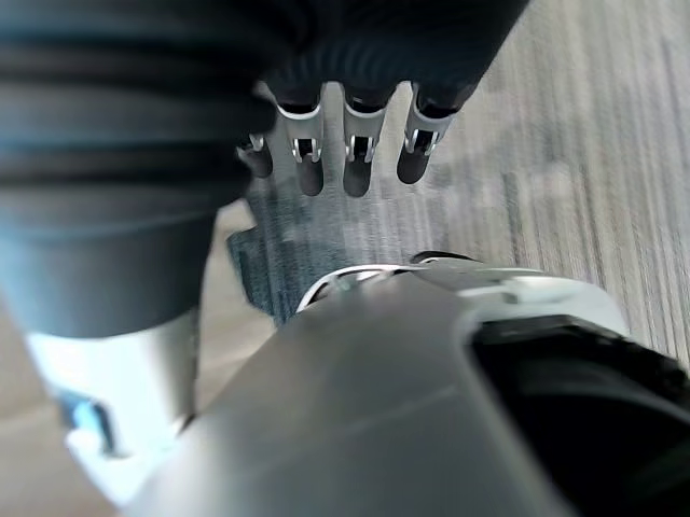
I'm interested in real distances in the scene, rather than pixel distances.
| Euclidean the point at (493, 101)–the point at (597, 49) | 20 cm. |
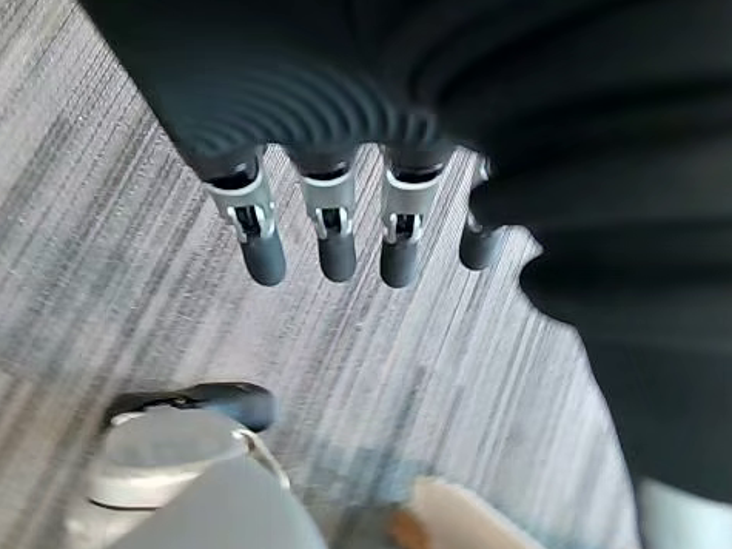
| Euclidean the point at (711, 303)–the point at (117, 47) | 9 cm. |
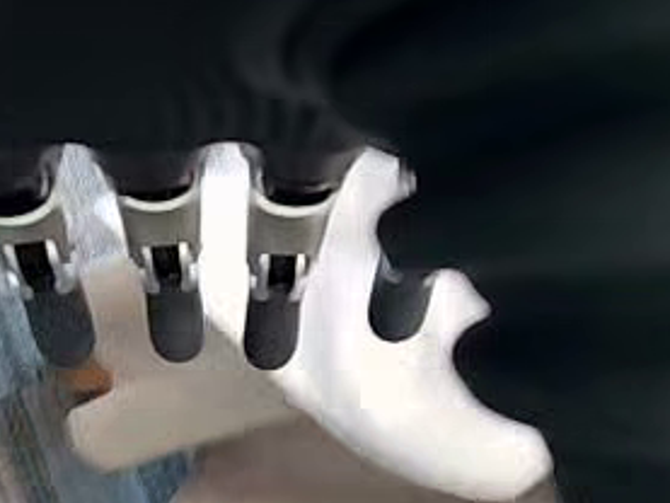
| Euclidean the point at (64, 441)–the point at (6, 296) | 15 cm. |
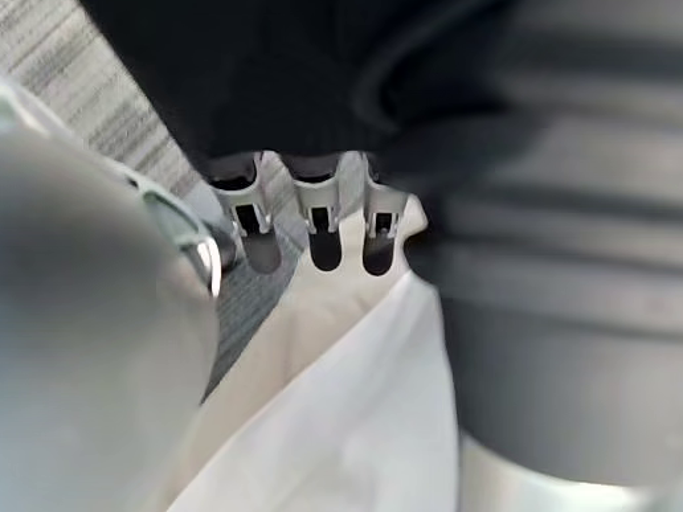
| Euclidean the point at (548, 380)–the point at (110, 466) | 15 cm. |
